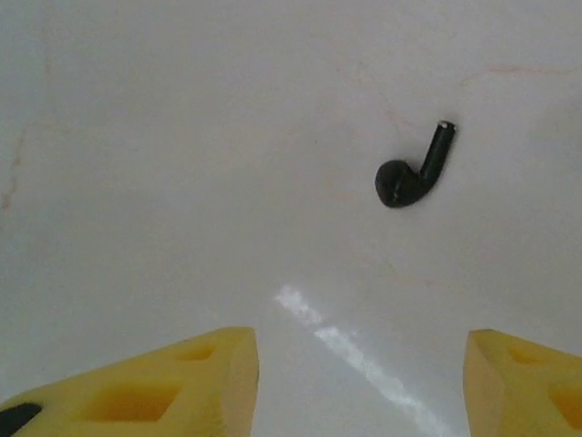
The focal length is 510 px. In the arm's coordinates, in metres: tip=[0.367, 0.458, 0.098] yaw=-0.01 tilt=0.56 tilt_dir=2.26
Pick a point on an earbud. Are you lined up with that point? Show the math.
Earbud: pixel (401, 186)
Spot straight below the gripper: (448, 265)
Error right in the picture: about -0.013 m
Error up in the picture: about 0.026 m
Picture right, in the arm's axes = (cos(yaw), sin(yaw)) = (cos(-0.01), sin(-0.01)) = (1.000, -0.010)
Picture up, in the arm's axes = (-sin(yaw), cos(yaw)) = (0.010, 1.000)
Move = error right * picture right + error up * picture up = -0.013 * (1.000, -0.010) + 0.026 * (0.010, 1.000) = (-0.013, 0.026) m
Goal = tip + move = (0.367, 0.458) + (-0.013, 0.026) = (0.354, 0.484) m
Distance to move = sqrt((-0.013)^2 + 0.026^2) = 0.029 m
Lined up (within 0.02 m)? 0.029 >= 0.02, so no
